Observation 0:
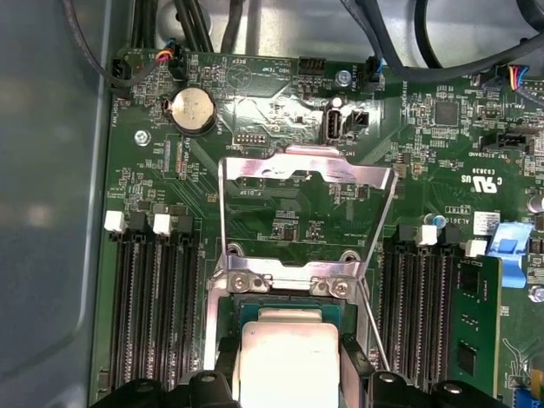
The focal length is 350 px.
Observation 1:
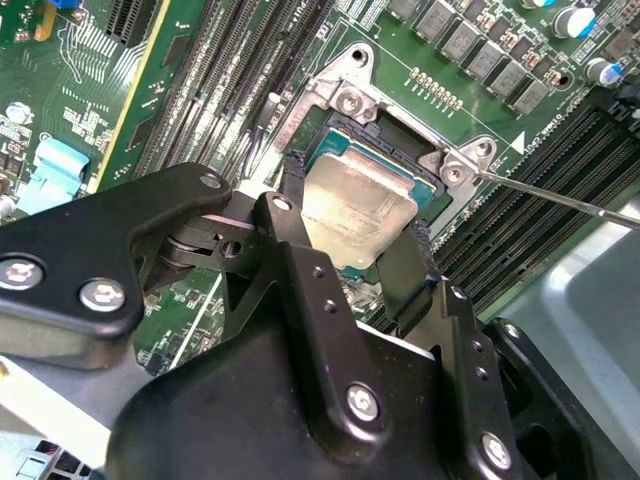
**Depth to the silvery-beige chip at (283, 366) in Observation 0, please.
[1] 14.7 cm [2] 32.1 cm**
1

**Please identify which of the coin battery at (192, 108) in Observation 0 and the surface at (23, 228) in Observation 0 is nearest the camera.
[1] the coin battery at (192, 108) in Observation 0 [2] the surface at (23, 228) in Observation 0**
2

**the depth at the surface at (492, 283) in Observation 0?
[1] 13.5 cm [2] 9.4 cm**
1

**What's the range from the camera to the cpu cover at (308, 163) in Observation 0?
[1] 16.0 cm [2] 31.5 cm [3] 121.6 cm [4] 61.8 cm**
1

